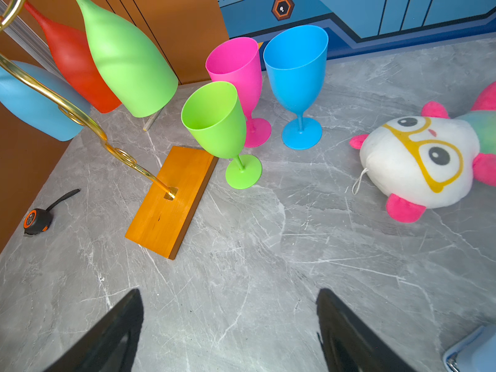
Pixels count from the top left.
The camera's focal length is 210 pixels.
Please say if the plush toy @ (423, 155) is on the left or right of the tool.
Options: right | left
right
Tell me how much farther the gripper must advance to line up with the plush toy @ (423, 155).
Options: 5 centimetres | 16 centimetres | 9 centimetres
16 centimetres
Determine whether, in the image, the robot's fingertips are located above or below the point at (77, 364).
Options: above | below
above
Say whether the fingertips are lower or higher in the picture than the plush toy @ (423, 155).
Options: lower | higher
lower
